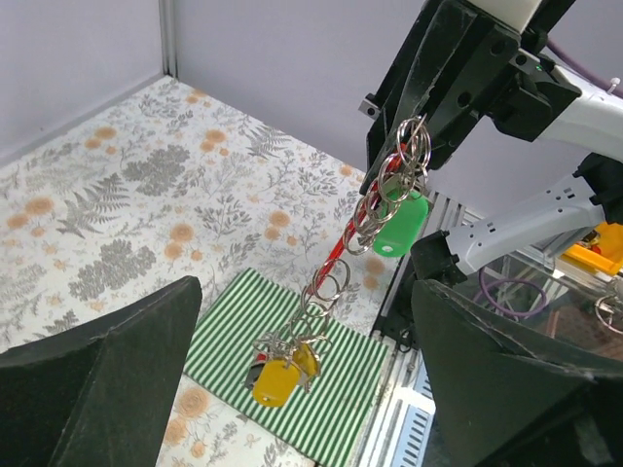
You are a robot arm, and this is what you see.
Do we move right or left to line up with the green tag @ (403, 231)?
Right, that's it.
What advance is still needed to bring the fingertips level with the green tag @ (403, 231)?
Roughly 5.0 cm.
